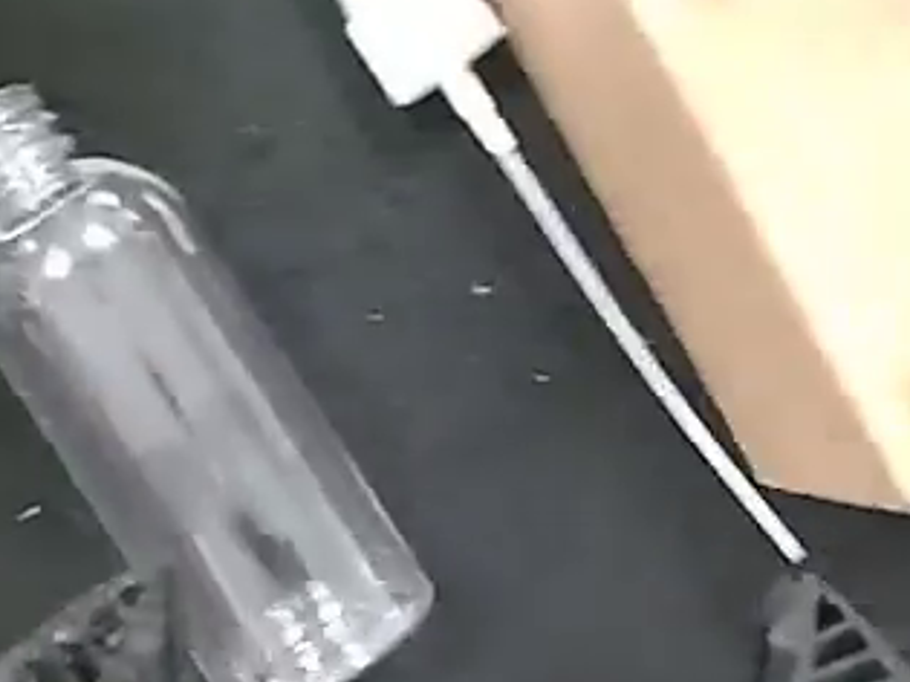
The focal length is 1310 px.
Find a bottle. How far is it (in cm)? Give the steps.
Location: (177, 426)
Opposite edges: (61, 458), (263, 324)
Size in the image = √((263 - 61)² + (458 - 324)²) = 242 px
Physical size ≈ 4.1 cm
Distance from the camera = focal length × physical size / size in the image = 1310 × 4.1 / 242 = 22.2 cm
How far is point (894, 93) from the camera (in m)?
0.260
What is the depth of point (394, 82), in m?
0.238
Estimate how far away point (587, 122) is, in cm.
24.2
